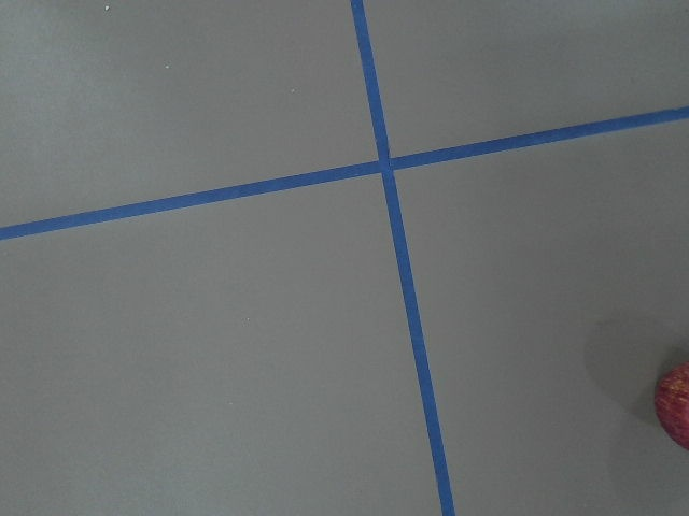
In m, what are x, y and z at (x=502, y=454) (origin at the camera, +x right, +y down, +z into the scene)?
(0.125, 0.154, 0.395)

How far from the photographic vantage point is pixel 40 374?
402 millimetres

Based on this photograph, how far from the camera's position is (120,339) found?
1.316 feet

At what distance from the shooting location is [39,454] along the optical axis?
0.401 metres

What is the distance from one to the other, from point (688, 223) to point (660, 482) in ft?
0.676

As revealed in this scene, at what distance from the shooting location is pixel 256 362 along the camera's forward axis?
0.399 m

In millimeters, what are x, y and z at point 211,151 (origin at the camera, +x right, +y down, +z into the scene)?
(-107, -88, 401)

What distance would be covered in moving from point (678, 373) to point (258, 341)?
321mm

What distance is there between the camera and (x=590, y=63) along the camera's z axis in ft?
1.300

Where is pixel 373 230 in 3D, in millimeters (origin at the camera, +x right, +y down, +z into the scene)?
(23, -24, 398)

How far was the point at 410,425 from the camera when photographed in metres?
0.396

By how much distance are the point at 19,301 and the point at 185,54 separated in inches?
9.48

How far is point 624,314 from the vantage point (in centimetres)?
39.4

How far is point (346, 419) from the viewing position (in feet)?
1.303

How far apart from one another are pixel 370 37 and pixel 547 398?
0.320 m

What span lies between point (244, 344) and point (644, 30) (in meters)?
0.405

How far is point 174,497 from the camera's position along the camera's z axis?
39.9 cm

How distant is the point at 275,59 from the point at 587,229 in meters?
0.283
